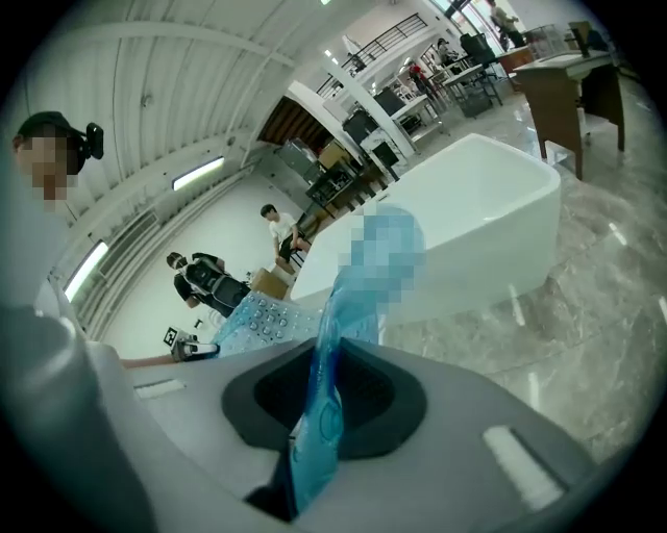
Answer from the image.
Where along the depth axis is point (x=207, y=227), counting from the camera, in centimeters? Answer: 349.2 centimeters
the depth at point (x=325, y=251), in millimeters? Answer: 1322 millimeters
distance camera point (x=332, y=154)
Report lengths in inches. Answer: 128.6 inches
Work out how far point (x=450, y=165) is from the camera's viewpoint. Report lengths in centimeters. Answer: 71.1 centimeters
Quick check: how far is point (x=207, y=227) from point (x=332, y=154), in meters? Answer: 3.659 meters
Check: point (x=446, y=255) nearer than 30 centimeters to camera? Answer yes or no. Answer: no
